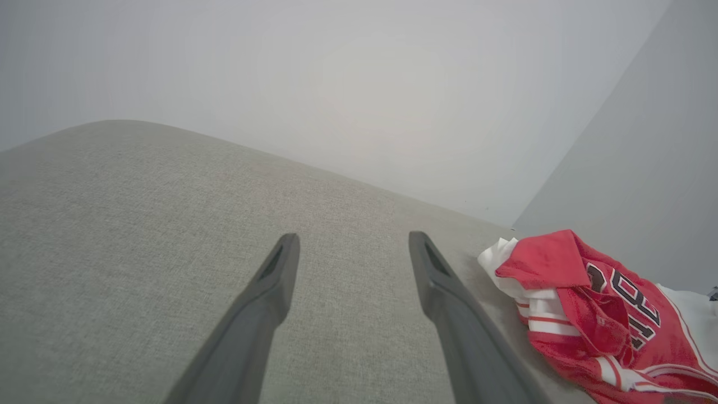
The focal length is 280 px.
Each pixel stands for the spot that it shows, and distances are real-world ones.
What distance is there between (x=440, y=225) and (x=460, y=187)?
350mm

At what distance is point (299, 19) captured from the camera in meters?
0.494

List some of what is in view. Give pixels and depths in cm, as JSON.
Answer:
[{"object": "garment", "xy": [594, 314], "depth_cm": 23.2}]

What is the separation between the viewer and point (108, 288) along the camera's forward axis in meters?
0.192

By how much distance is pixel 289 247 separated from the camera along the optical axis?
9.2 cm

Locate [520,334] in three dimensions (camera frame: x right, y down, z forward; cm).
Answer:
(15.5, 13.2, 25.6)

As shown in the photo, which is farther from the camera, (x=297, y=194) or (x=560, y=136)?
(x=560, y=136)

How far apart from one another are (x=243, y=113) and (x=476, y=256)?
519 millimetres

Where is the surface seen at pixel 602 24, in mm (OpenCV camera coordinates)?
(474, -327, 503)

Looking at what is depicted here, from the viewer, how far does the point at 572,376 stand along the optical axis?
0.220 metres

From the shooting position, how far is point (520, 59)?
0.536m

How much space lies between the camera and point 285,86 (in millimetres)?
556

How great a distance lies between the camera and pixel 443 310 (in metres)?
0.070

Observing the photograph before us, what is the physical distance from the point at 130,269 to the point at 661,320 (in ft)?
1.585

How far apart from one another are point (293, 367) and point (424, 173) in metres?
0.548

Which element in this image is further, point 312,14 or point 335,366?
point 312,14

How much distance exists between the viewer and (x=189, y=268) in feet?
0.723
